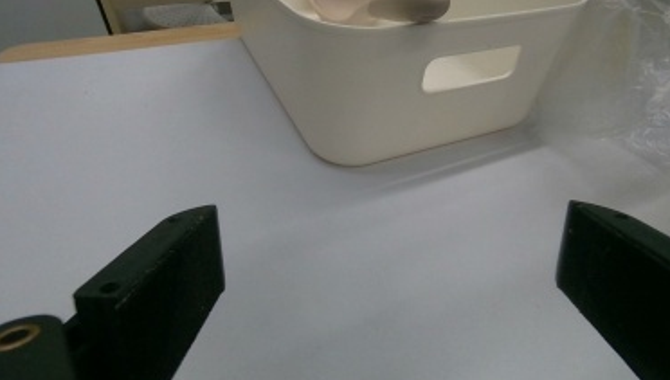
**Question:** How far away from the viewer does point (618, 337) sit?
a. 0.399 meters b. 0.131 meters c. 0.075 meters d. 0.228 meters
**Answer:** c

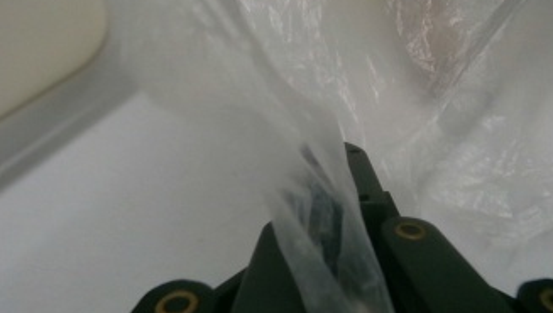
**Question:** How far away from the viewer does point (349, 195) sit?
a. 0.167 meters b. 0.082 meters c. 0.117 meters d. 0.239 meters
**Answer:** b

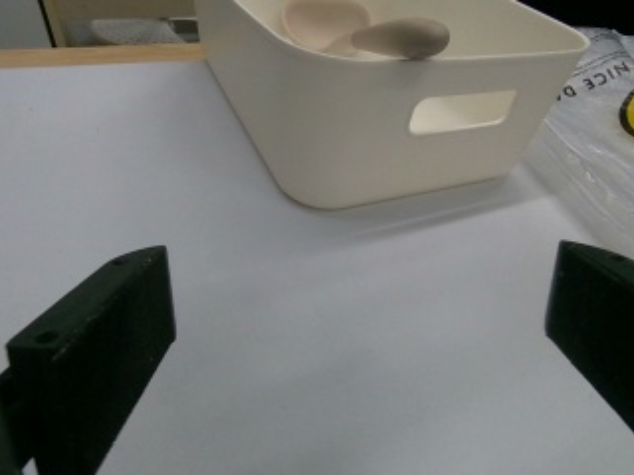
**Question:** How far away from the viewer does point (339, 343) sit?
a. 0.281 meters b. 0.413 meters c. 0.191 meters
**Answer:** c

